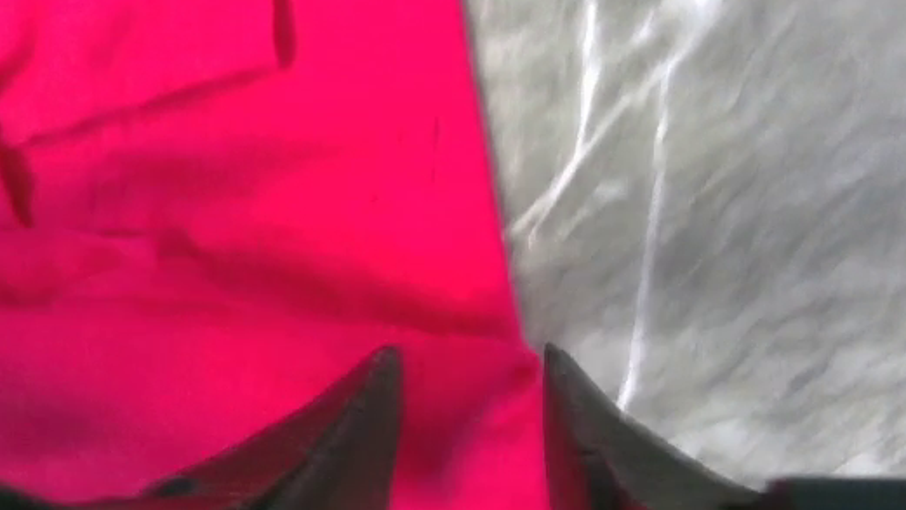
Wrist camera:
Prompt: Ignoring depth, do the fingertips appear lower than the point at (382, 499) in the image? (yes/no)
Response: No.

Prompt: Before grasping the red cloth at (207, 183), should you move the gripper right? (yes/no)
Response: No.

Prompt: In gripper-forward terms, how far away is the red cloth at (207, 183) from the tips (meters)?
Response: 0.059 m ahead.

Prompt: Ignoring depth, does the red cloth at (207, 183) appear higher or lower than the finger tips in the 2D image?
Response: The red cloth at (207, 183) is higher in the 2D image.

